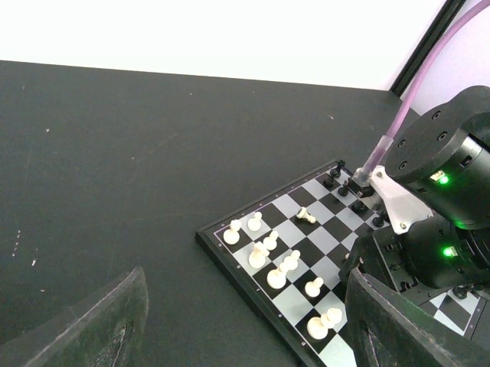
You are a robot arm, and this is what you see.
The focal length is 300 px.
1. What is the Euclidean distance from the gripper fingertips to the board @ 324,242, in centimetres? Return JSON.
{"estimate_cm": 29.1}
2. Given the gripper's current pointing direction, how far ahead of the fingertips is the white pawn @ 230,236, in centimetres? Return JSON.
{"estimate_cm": 20.2}
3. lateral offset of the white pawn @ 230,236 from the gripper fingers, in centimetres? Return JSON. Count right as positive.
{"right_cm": -2.0}
